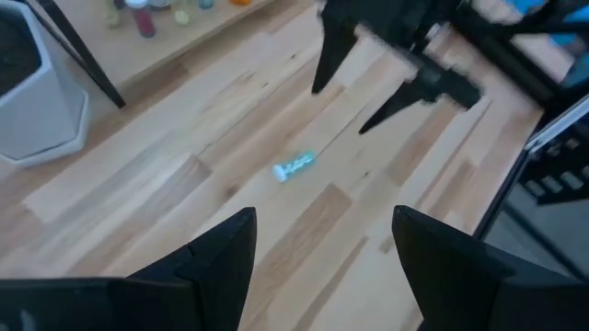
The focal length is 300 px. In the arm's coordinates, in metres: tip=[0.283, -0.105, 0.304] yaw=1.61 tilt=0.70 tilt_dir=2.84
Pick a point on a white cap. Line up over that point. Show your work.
White cap: pixel (279, 171)
Going straight down, the gripper lands at: (244, 250)
Gap right in the picture ≈ 0.042 m
Gap up in the picture ≈ 0.106 m
Picture right, in the arm's axes = (cos(yaw), sin(yaw)) = (cos(1.61), sin(1.61)) = (-0.039, 0.999)
Picture up, in the arm's axes = (-sin(yaw), cos(yaw)) = (-0.999, -0.039)
Move = gap right × picture right + gap up × picture up = 0.042 × (-0.039, 0.999) + 0.106 × (-0.999, -0.039) = (-0.108, 0.038) m
New position = tip + move = (0.283, -0.105) + (-0.108, 0.038) = (0.175, -0.067) m
Length of the move = √((-0.108)² + 0.038²) = 0.114 m
Lined up before the move (within 0.02 m)? 0.114 ≥ 0.02, so no
